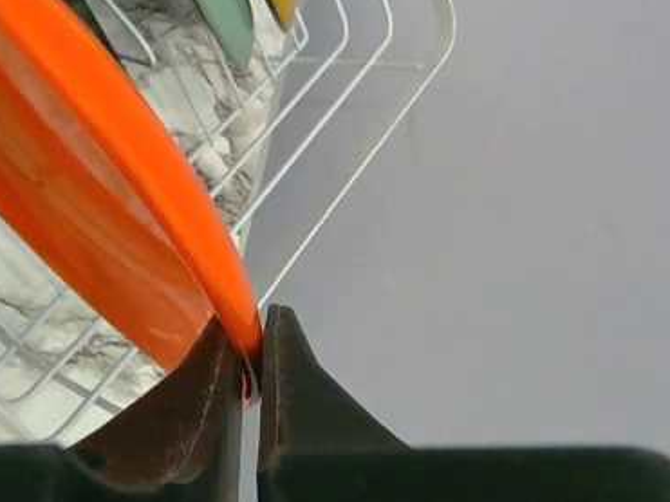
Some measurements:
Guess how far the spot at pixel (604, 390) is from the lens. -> The camera is 34.8 cm from the spot at pixel (604, 390).
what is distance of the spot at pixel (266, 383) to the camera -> I'd say 10.2 cm.
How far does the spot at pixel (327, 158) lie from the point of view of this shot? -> It's roughly 47.1 cm from the lens.
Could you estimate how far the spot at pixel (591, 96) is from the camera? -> 38.4 cm from the camera.
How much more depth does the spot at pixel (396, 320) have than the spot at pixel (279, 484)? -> 38.9 cm farther.
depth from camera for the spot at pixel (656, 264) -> It's roughly 34.8 cm from the lens.
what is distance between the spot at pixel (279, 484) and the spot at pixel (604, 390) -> ~34.5 cm
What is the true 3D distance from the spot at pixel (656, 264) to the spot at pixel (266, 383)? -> I'd say 29.5 cm.
